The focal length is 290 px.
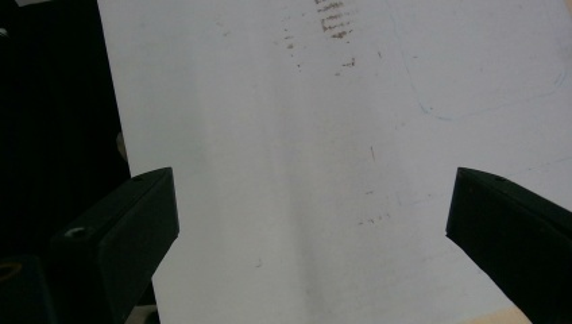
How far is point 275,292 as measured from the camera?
28.1cm

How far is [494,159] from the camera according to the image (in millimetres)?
305

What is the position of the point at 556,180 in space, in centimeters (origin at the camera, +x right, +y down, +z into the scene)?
(28.4, 2.0, 30.6)

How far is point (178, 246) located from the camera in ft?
0.922

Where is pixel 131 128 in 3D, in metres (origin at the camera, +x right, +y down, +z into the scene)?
(-0.154, -0.032, 0.291)

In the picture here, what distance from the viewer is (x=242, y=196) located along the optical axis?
0.289m

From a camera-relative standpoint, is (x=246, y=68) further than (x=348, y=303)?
Yes

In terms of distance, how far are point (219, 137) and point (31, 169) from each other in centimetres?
25.0

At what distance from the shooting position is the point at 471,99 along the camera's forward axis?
0.312 m

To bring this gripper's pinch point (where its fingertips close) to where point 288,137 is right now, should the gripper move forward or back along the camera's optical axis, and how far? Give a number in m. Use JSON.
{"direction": "forward", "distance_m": 0.185}

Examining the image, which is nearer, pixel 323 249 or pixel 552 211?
pixel 552 211

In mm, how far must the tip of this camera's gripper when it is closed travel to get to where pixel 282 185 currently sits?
181

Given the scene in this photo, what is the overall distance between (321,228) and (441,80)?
0.667 ft

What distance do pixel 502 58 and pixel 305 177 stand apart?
0.834 feet

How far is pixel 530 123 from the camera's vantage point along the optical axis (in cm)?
31.2

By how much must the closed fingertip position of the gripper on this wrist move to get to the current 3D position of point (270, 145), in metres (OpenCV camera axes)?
(-0.024, -0.023, 0.183)

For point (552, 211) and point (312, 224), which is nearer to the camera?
point (552, 211)

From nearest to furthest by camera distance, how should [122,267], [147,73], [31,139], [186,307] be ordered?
[122,267], [186,307], [147,73], [31,139]

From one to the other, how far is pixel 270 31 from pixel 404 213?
234 millimetres

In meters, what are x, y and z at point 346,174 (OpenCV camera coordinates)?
(0.061, 0.014, 0.296)

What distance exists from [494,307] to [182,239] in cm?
31.4

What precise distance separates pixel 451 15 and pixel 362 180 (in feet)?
0.692

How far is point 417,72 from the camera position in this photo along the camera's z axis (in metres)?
0.312

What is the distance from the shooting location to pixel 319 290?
28.3 centimetres

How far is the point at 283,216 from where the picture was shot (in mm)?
289

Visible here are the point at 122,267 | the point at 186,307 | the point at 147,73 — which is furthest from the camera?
the point at 147,73

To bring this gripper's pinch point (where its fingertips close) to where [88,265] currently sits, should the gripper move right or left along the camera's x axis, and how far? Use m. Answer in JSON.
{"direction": "left", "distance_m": 0.047}
